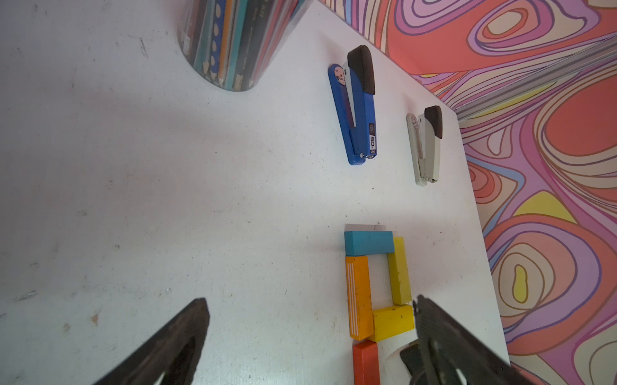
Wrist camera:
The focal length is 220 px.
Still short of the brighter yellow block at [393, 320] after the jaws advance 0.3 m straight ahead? No.
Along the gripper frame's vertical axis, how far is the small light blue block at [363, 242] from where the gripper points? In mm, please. Down 93 mm.
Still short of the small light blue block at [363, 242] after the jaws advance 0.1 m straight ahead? Yes.
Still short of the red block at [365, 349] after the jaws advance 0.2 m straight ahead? No.
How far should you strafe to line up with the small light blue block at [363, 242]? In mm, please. Right 69 mm.
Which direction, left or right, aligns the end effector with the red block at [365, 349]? Right.
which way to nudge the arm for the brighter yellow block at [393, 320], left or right Right.
